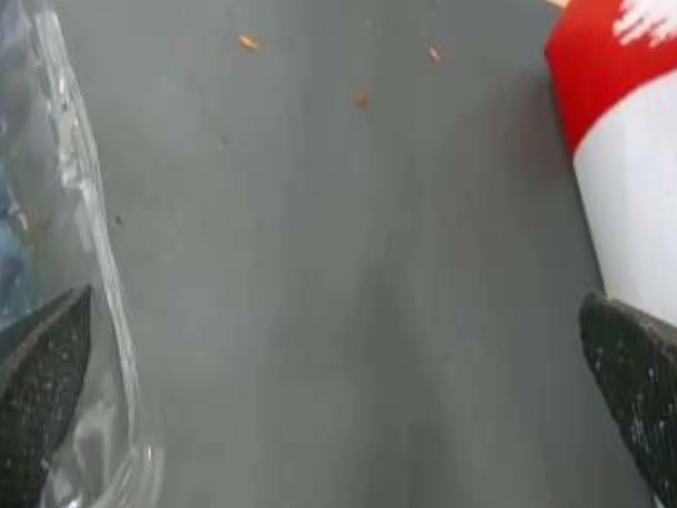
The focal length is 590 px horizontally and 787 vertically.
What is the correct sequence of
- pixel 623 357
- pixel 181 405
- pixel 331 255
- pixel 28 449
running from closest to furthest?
pixel 28 449 → pixel 623 357 → pixel 181 405 → pixel 331 255

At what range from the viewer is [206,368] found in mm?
157

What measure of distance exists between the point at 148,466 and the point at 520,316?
13.0 cm

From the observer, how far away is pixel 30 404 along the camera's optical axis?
9.1 centimetres

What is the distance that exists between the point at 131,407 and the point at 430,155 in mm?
141

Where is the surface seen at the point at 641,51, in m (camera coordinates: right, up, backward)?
(0.105, 0.053, -0.216)

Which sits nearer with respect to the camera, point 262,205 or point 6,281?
point 6,281

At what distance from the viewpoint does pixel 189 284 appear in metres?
0.170

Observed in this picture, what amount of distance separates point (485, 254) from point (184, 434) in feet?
0.398

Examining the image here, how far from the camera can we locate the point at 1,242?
0.137m

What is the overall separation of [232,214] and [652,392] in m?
0.125

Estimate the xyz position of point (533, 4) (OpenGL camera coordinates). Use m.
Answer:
(0.111, 0.107, -0.350)

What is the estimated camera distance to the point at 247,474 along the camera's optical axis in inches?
5.69

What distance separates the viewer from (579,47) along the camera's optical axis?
0.266 metres

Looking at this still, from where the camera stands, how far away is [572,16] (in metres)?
0.282

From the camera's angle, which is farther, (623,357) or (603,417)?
(603,417)

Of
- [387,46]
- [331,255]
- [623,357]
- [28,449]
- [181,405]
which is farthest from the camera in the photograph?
[387,46]

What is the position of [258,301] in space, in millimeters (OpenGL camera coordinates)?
(-24, -11, -174)

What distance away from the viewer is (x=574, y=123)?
0.259 meters

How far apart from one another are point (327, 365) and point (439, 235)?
6.6cm

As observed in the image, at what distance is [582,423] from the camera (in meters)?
0.189

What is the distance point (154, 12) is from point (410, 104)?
10.9 cm
